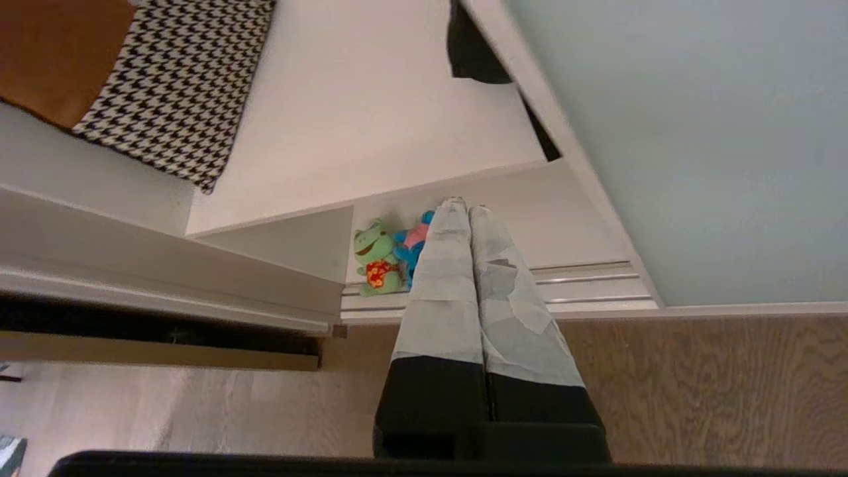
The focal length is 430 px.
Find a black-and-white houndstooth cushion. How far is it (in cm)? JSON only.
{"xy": [163, 114], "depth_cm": 68.5}
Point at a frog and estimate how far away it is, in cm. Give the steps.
Location: (375, 244)
Endpoints: (371, 223), (383, 293)
Apparent span = sqrt((383 - 371)**2 + (293 - 223)**2) = 71 px
Actual span ~ 18.2 cm
Depth = focal length * actual span / apparent span = 430 * 18.2 / 71 = 110.2 cm
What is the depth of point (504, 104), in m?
0.523
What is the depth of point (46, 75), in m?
0.574
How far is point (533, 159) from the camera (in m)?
0.486
